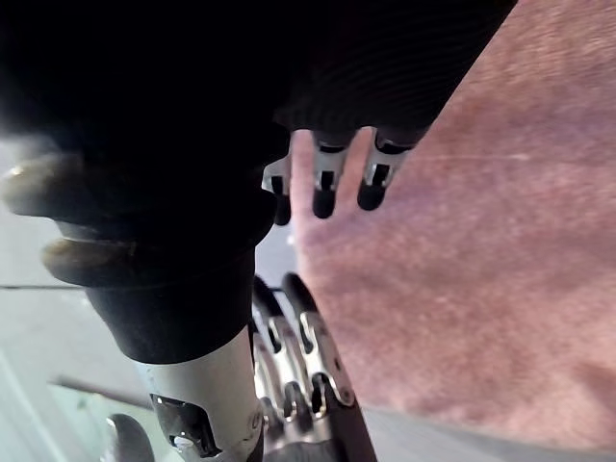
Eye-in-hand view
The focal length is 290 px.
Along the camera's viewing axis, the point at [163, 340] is 69 mm out.
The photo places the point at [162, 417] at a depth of 82 mm.
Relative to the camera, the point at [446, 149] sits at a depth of 211 mm.
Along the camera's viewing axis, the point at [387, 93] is 67 mm out.
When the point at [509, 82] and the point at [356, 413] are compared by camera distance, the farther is the point at [509, 82].
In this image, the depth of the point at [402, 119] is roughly 80 mm.
